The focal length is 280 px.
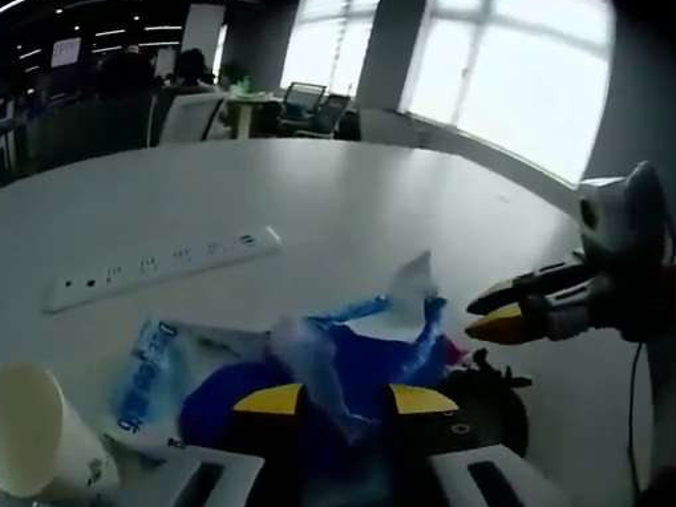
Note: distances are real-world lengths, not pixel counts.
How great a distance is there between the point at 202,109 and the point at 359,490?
1150mm

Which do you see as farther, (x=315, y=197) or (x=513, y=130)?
(x=513, y=130)

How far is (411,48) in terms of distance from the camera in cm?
215.1

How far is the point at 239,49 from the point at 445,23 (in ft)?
13.74

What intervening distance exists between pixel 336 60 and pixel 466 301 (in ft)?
12.09

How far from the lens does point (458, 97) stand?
202.2 centimetres

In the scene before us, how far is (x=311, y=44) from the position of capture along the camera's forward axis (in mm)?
3235

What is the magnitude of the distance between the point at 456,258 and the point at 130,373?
402 millimetres

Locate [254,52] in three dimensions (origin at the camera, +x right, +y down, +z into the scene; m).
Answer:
(-1.573, -3.596, 3.960)

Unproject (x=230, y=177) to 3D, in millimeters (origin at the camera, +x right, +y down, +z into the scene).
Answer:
(-208, -145, 499)

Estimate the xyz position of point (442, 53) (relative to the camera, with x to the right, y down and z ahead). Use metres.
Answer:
(0.934, -1.860, 1.989)

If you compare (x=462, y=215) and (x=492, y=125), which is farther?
(x=492, y=125)

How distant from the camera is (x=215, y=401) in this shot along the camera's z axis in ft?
0.49

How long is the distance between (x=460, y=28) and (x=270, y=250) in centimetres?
271.9

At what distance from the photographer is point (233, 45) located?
14.027ft

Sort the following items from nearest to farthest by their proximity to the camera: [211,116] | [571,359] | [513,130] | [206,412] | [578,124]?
[206,412]
[571,359]
[211,116]
[578,124]
[513,130]

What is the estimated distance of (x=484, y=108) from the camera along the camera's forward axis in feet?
6.12

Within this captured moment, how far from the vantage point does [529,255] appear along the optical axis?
440mm

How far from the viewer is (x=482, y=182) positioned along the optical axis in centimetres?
83.4

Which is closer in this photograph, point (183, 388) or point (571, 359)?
point (183, 388)

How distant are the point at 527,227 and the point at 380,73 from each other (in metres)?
2.70

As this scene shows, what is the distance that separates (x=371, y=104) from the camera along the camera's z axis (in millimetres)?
2752

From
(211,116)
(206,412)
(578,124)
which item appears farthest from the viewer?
(578,124)
